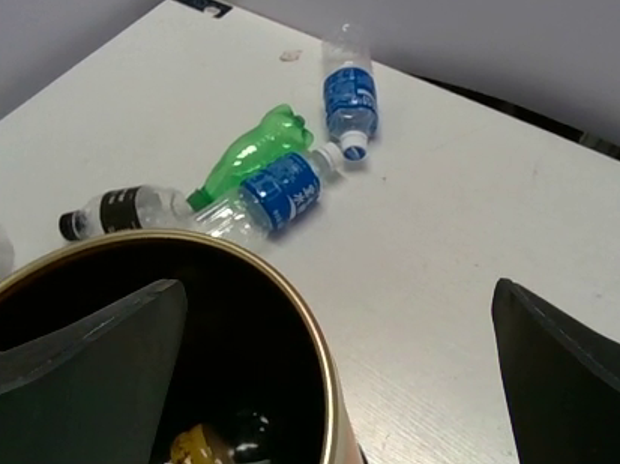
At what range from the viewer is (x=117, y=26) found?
952 millimetres

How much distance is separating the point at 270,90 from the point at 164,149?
0.160 m

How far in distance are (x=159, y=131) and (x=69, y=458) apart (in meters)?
0.723

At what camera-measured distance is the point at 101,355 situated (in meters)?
0.103

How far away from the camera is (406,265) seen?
61.1cm

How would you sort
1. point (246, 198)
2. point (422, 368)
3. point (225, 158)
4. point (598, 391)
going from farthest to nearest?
point (225, 158) → point (246, 198) → point (422, 368) → point (598, 391)

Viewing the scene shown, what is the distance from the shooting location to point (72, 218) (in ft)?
2.179

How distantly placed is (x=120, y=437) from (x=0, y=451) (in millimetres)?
39

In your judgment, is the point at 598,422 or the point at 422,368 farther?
the point at 422,368

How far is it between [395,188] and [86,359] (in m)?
0.594

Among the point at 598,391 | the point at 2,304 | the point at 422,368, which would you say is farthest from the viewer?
the point at 422,368

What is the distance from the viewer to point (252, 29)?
881 millimetres

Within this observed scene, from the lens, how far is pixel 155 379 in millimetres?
131

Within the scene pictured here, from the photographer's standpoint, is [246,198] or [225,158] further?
[225,158]

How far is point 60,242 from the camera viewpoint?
0.694m

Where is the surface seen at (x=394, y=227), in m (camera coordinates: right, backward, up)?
(0.093, -0.641, 0.005)

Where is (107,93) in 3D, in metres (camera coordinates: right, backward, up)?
(-0.279, -0.838, 0.191)

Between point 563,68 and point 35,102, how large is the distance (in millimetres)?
699

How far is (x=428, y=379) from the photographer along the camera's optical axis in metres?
0.537

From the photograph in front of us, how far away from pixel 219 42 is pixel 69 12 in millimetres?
221

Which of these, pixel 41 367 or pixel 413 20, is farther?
pixel 413 20

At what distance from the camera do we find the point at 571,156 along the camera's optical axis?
0.661 meters

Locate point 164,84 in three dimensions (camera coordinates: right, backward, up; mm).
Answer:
(-200, -833, 204)
